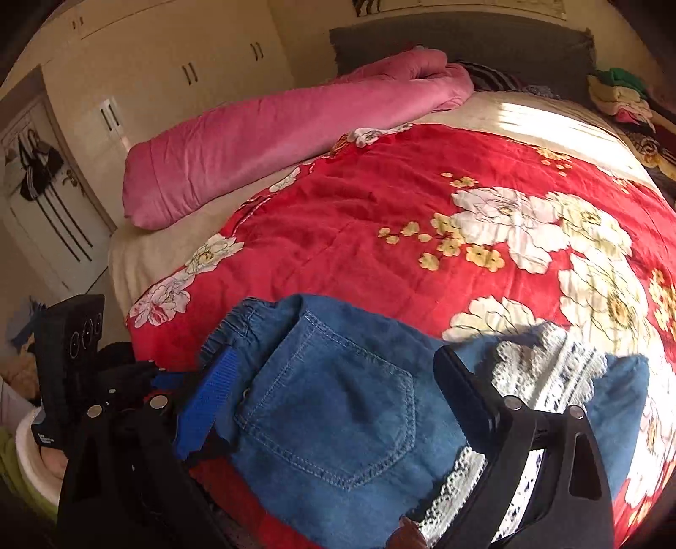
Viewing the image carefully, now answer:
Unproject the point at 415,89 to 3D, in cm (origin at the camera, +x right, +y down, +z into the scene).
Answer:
(25.4, -60.3, 64.0)

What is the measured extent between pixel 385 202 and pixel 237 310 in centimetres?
23.0

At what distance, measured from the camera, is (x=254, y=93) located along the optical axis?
2.059 metres

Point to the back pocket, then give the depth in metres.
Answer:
(338,406), 0.165 metres

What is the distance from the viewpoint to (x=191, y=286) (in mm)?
325

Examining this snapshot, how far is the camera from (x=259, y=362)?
7.23 inches

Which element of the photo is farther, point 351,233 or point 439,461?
point 351,233

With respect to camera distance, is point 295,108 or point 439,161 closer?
point 439,161

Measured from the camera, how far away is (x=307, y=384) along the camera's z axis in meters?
0.171

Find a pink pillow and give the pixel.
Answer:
[271, 135]

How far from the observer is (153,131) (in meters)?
1.481

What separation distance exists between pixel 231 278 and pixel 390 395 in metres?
0.249

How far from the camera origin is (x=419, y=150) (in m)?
0.449

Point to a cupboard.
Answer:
(169, 55)

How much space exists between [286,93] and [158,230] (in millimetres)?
506

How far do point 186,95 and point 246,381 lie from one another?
97.13 inches

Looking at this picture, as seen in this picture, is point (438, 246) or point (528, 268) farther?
point (438, 246)

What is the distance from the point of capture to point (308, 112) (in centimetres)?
55.6

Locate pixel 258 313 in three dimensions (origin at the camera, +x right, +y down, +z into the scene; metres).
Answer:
(-0.063, 0.029, 0.203)

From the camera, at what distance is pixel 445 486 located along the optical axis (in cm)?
11.3
